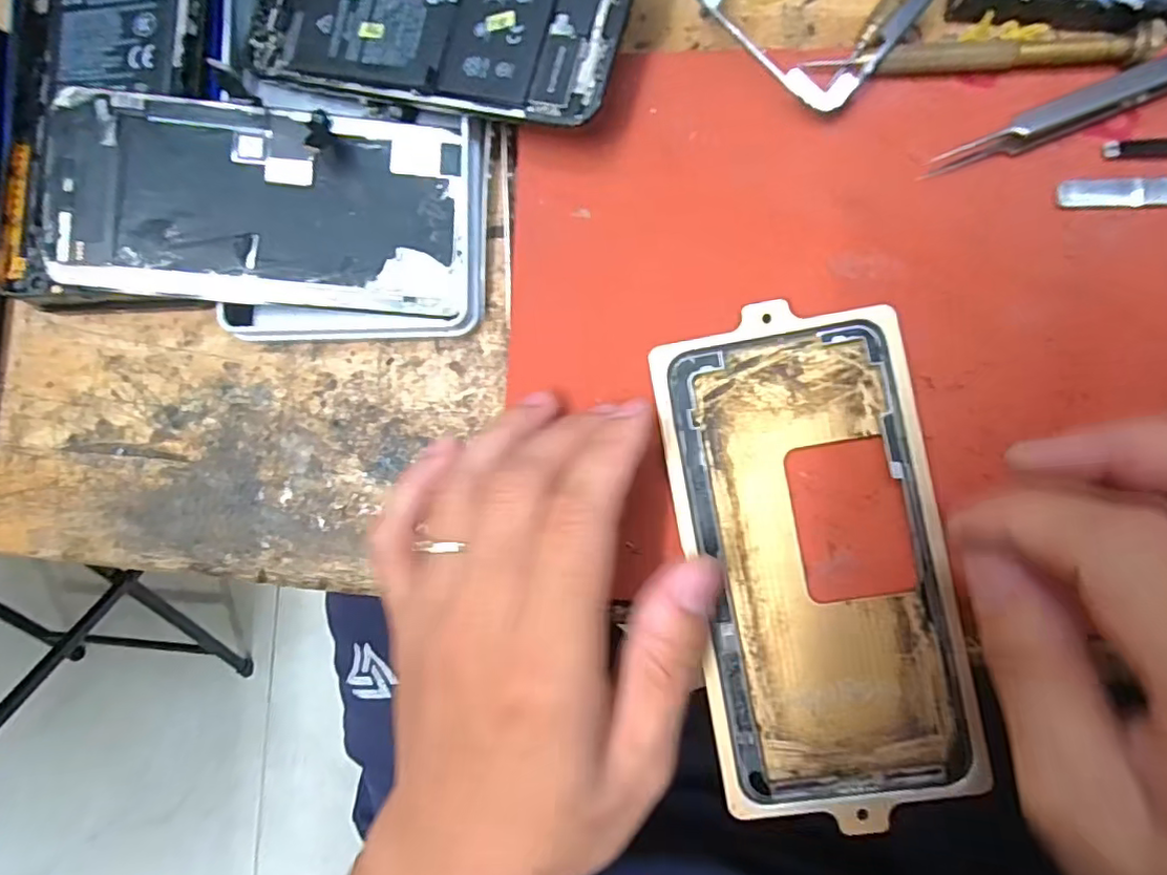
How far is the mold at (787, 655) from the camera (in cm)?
21.0
